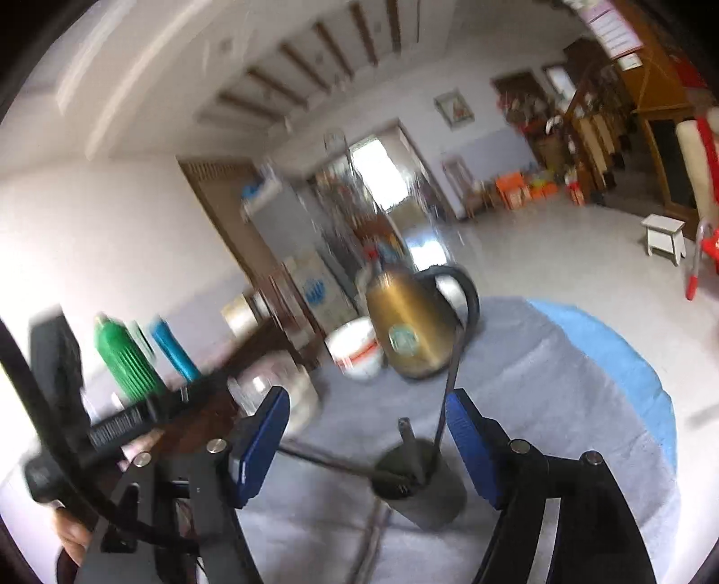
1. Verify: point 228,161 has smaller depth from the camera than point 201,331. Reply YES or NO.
NO
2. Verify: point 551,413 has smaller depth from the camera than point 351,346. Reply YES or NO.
YES
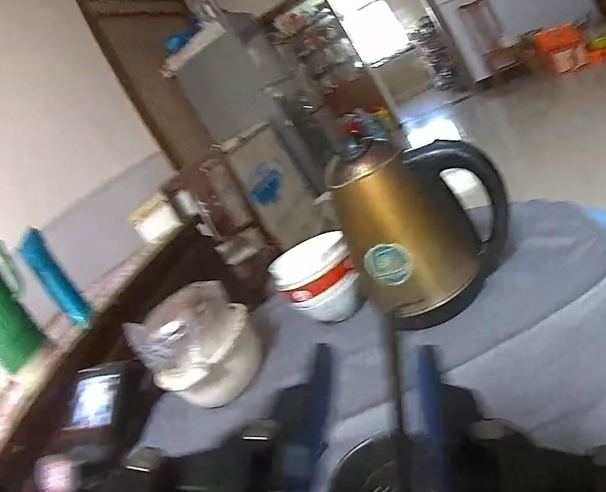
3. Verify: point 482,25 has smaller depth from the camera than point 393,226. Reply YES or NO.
NO
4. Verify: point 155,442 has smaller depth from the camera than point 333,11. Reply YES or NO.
YES
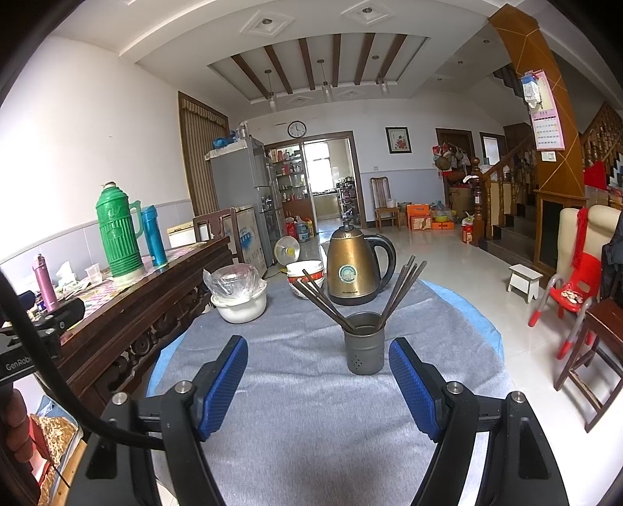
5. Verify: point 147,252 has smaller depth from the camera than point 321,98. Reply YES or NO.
YES
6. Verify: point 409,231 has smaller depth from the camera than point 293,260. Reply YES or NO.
NO
